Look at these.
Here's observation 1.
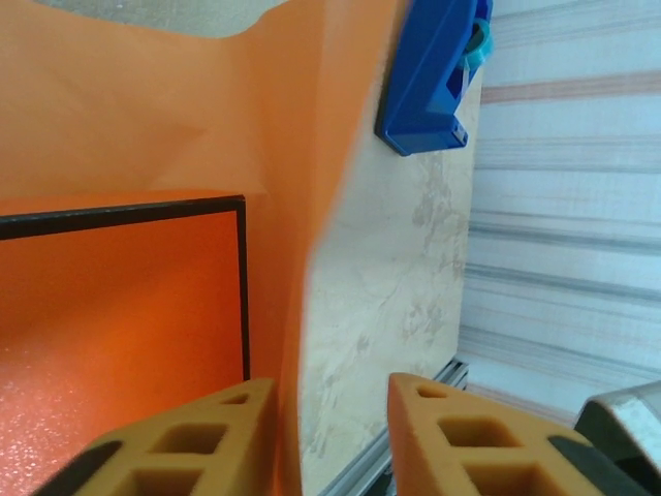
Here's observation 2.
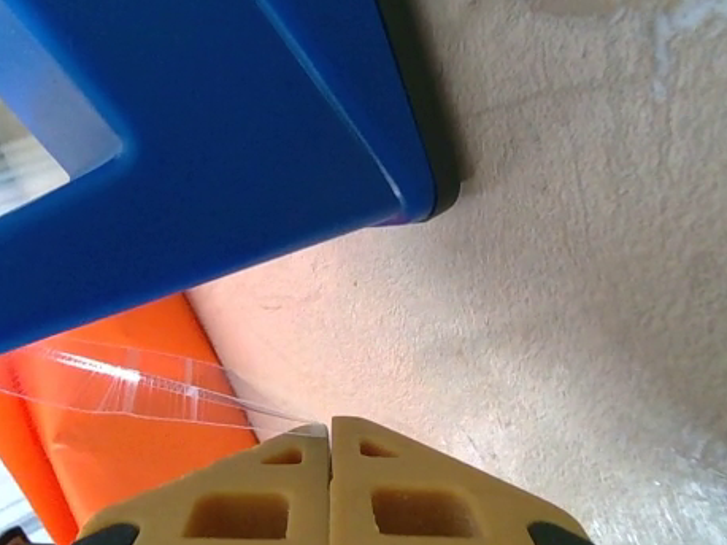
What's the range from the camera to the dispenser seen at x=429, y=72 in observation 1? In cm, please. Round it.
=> 34 cm.
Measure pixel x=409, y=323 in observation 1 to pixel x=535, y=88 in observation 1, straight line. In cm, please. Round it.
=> 42 cm.
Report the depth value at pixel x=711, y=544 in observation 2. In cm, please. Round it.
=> 8 cm.
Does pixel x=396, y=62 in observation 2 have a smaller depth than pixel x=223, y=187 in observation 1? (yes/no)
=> Yes.
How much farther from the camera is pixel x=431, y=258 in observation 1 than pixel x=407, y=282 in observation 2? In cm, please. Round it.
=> 40 cm.
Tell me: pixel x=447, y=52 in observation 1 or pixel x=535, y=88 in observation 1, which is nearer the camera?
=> Pixel x=447, y=52 in observation 1.
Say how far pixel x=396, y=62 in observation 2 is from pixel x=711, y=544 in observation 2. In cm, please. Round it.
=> 7 cm.
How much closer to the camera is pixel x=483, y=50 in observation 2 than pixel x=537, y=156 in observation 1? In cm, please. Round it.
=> 54 cm.
